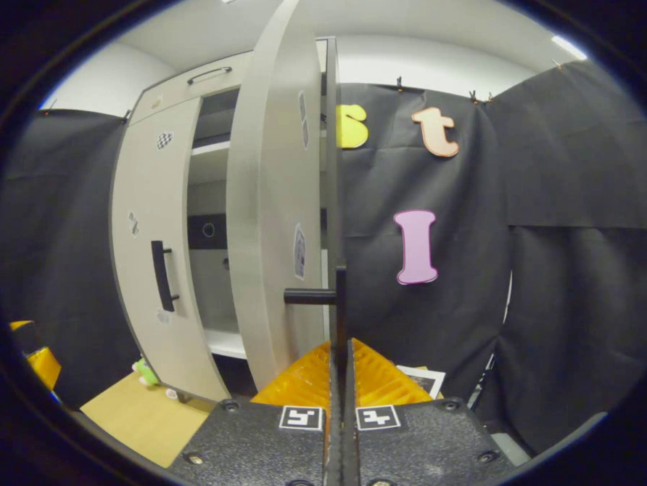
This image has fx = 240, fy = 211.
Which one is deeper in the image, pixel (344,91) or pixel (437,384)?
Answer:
Pixel (344,91).
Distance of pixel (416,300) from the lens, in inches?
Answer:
Approx. 14 in.
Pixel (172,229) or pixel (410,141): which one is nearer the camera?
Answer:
Pixel (172,229).
